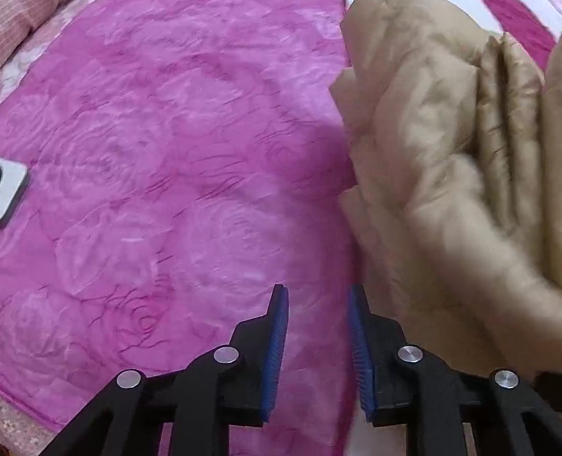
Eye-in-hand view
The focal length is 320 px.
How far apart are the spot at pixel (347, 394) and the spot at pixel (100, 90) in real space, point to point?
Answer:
Somewhere around 0.334 m.
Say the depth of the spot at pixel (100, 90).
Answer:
Its depth is about 0.264 m.
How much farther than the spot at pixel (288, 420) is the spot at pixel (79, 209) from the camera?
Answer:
0.052 m.
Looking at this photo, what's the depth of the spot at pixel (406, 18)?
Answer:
I'd say 0.119 m.
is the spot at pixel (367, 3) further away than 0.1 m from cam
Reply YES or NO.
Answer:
YES
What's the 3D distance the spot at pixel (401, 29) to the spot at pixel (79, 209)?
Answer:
Somewhere around 0.236 m.
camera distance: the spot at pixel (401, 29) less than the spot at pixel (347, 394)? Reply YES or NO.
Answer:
YES
